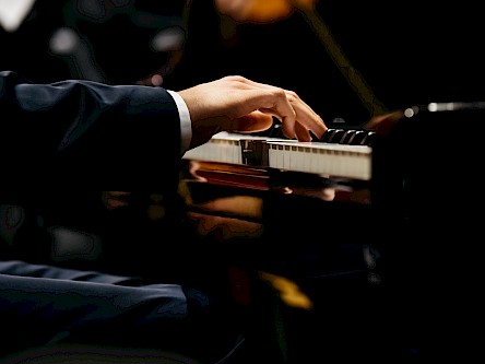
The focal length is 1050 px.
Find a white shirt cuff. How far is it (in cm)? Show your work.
Pixel: (182, 120)
Edges: (177, 93), (187, 150)
Size in pixels = √((187 - 177)² + (150 - 93)²) = 58 px
True size ≈ 7.5 cm
Distance = focal length × true size / size in pixels = 1050 × 7.5 / 58 = 135.8 cm
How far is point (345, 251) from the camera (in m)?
1.617
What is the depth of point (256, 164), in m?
1.547
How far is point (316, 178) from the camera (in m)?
1.450
